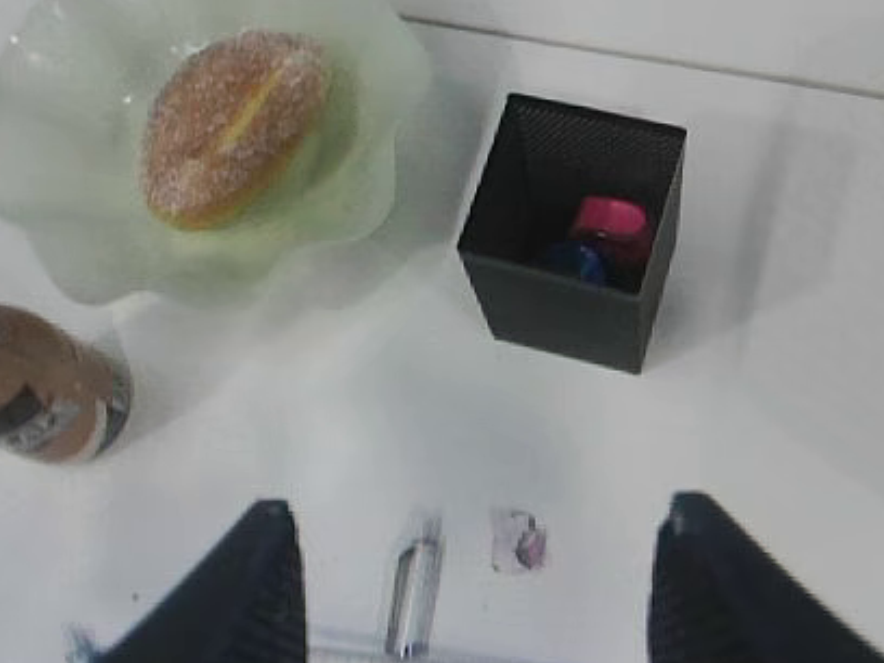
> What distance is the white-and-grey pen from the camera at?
0.46m
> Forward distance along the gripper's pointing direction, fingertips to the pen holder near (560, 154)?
0.33m
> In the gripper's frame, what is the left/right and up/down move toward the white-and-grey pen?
left 0.02m and down 0.22m
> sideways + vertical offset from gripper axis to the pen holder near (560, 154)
right 0.04m and down 0.06m
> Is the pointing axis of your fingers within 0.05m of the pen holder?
no
